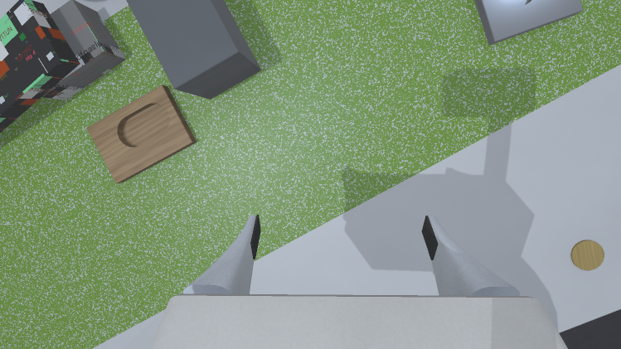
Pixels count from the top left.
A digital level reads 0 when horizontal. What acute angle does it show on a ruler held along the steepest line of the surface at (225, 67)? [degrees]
90°

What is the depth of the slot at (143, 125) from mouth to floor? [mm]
7 millimetres

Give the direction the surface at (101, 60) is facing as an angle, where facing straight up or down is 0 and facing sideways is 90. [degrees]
90°

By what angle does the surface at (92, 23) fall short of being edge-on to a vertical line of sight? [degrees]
1°

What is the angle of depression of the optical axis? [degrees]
82°

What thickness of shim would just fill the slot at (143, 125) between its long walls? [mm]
26 millimetres

